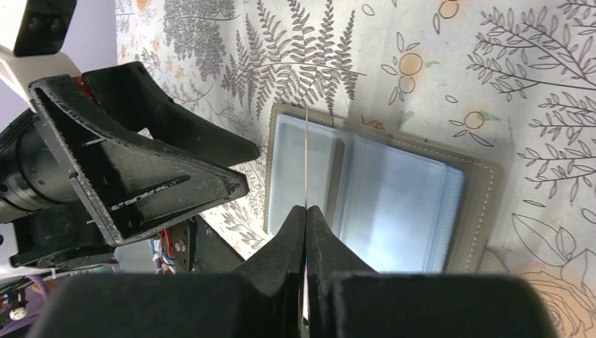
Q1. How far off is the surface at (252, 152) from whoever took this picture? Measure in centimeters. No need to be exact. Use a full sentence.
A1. Seen from the camera, the surface at (252, 152) lies at a depth of 28 centimeters.

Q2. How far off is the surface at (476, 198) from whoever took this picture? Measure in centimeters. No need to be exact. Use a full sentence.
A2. Seen from the camera, the surface at (476, 198) lies at a depth of 16 centimeters.

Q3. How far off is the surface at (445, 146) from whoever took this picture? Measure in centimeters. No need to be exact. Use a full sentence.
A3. Seen from the camera, the surface at (445, 146) lies at a depth of 16 centimeters.

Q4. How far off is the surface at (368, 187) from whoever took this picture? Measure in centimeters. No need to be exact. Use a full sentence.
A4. Seen from the camera, the surface at (368, 187) lies at a depth of 19 centimeters.

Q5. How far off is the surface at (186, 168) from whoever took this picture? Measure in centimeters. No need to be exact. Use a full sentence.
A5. Seen from the camera, the surface at (186, 168) lies at a depth of 21 centimeters.

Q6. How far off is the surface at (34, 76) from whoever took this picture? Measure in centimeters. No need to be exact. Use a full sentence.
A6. Seen from the camera, the surface at (34, 76) lies at a depth of 21 centimeters.

